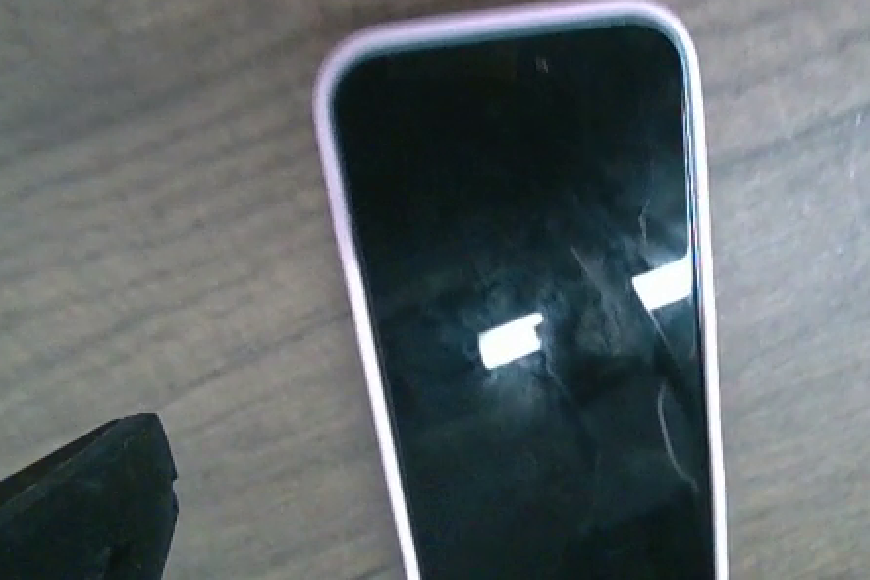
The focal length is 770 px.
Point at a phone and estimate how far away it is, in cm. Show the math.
Location: (513, 160)
Opposite edges: (360, 351), (713, 309)
Apparent span = √((713 - 360)² + (351 - 309)²) = 355 px
Real span ≈ 7.7 cm
Depth = focal length · real span / apparent span = 770 · 7.7 / 355 = 16.7 cm
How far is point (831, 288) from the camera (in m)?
0.18
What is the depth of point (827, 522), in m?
0.20
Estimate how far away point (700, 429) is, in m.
0.17
